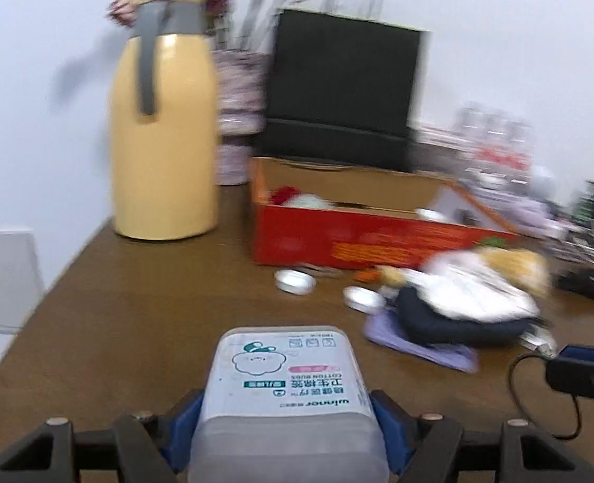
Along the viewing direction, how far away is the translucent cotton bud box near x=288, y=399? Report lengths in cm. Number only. 11.2
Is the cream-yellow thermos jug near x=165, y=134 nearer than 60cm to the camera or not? Yes
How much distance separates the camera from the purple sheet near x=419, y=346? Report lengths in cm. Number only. 32.0
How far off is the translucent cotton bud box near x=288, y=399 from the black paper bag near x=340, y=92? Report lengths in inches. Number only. 23.5
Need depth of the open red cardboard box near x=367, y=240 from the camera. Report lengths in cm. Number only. 42.3
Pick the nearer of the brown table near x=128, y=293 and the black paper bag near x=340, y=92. brown table
